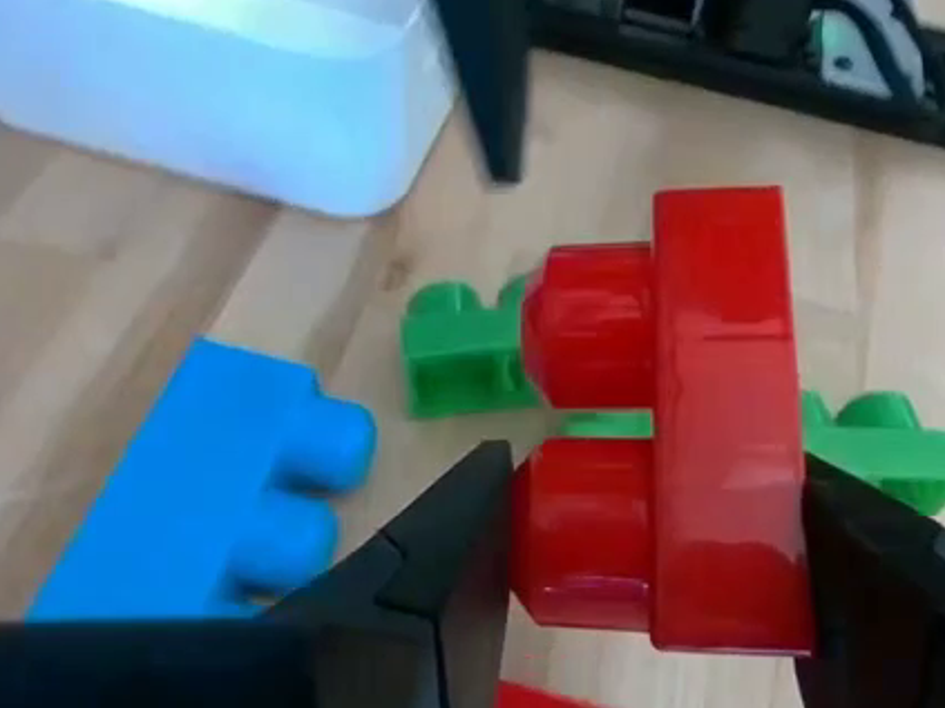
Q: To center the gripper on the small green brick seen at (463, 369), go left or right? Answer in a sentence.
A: With the gripper as reference, the small green brick seen at (463, 369) sits to the left.
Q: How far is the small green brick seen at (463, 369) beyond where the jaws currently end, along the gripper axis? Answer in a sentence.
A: In the pointing direction, the distance still to close between the jaws and the small green brick seen at (463, 369) is 4.6in.
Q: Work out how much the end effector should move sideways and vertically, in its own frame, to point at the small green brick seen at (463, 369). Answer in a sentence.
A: In the gripper's own frame, pointing the fingers straight at the small green brick seen at (463, 369) calls for a shift of 1.7in left and 1.2in down.
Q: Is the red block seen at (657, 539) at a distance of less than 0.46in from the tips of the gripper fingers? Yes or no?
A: No.
